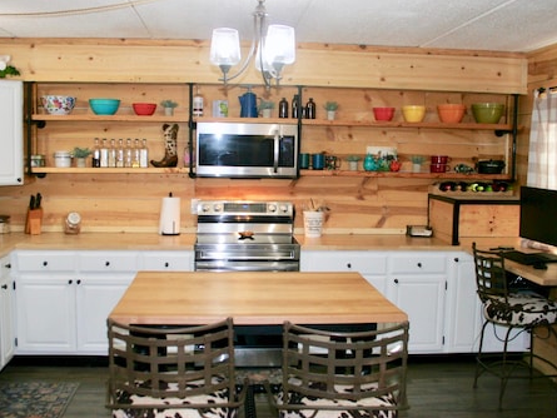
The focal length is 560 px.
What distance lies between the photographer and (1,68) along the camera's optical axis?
4.08 metres

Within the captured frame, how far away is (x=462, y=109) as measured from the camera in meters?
4.50

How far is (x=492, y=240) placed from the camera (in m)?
4.28

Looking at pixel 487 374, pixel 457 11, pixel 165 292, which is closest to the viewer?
pixel 165 292

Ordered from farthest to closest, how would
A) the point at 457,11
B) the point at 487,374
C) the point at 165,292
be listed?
the point at 487,374 → the point at 457,11 → the point at 165,292

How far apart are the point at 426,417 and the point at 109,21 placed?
128 inches

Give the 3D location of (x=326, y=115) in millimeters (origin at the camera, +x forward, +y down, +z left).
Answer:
(4573, -762, -388)

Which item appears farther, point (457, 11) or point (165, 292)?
point (457, 11)

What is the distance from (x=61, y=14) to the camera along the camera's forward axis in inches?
140

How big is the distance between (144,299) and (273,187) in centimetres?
228

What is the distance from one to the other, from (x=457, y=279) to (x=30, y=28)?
11.8ft

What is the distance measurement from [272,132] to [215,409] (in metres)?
2.60

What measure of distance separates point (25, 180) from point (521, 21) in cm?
374

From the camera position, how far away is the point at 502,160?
4687 mm

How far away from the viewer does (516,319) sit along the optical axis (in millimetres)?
3494

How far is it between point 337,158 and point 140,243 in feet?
5.63

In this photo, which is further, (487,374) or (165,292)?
(487,374)

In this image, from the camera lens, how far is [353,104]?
15.3ft

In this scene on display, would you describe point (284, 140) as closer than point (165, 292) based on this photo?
No

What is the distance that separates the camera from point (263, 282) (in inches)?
114

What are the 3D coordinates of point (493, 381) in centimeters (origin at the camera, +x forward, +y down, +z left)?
(395, 121, -151)

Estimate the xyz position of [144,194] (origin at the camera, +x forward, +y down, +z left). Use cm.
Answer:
(458, -12, 110)

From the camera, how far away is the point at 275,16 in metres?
3.57
